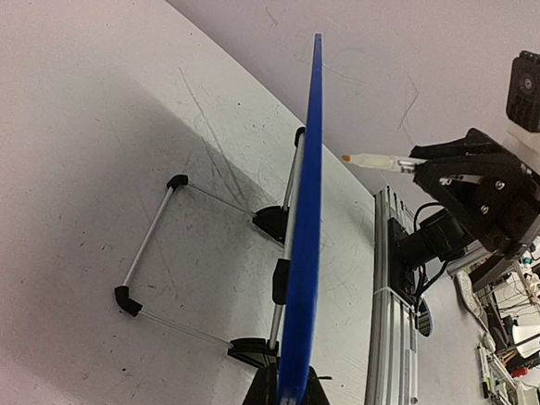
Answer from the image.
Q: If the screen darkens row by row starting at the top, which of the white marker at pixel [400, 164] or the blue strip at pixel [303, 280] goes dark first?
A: The white marker
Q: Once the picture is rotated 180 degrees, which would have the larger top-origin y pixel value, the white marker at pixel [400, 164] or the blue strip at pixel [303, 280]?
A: The white marker
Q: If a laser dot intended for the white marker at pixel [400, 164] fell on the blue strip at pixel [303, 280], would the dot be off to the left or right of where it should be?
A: Left
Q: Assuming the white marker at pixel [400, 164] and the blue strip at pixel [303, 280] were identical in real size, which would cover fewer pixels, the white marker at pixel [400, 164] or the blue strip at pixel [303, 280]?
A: The white marker
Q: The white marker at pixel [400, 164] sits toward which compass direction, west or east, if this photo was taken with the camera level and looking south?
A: West
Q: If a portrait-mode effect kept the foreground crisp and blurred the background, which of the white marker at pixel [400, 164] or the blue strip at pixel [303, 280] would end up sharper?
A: The blue strip
